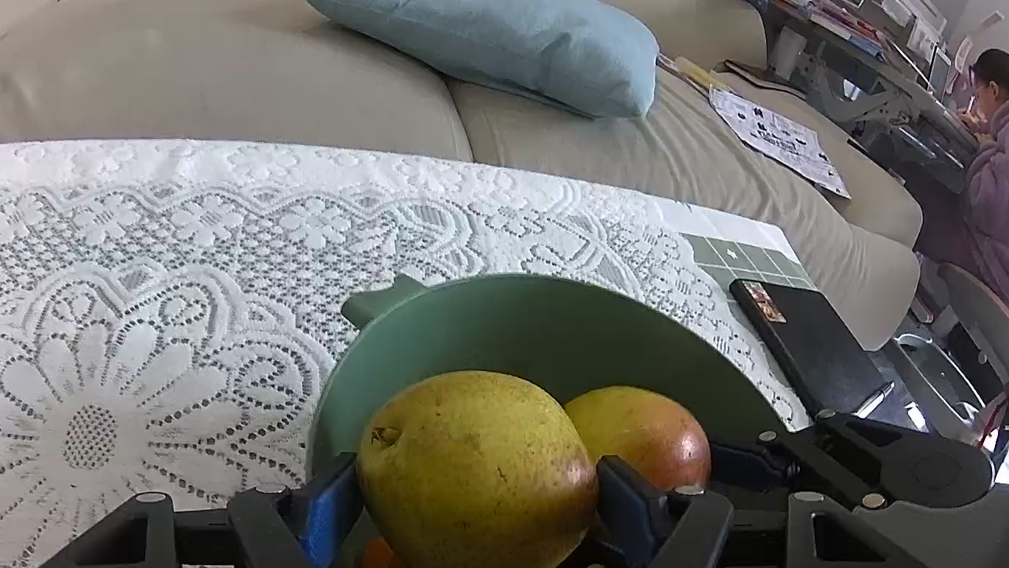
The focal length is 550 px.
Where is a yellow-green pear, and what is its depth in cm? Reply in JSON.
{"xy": [475, 477], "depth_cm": 11.6}
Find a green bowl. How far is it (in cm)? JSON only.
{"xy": [542, 322], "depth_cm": 24.2}
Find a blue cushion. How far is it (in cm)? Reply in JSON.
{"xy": [505, 34], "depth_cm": 57.2}
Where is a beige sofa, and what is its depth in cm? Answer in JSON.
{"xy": [225, 64], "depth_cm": 48.7}
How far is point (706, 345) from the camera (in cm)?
24.0
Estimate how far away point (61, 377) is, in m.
0.211
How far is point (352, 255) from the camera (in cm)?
33.9
